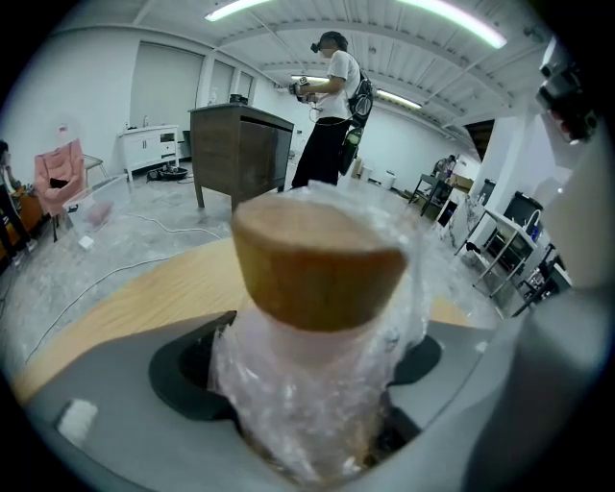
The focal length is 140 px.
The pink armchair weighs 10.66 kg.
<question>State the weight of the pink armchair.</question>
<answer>The pink armchair weighs 10.66 kg.</answer>
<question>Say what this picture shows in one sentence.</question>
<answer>A fisheye view from a gripper shows a plastic-wrapped object with a wooden top up close, with a person standing by a dark wooden cabinet in a large white room behind it.</answer>
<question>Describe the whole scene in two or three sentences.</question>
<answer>In the foreground, an object with a round wooden top and clear plastic wrapping sits between dark gripper parts above a light wood surface. Behind it, a person in a white top and dark bottoms, wearing a backpack and a head-mounted device, stands by a dark wooden cabinet. The bright room also has a pink armchair, a white cabinet, desks on the right and other people farther off.</answer>
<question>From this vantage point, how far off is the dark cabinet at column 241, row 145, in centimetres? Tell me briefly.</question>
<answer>72.7 cm from the camera.</answer>
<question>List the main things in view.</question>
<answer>Wooden-topped object in plastic wrap, gripper, people, dark cabinet, pink armchair, white cabinet, desks, ceiling lights, cables</answer>
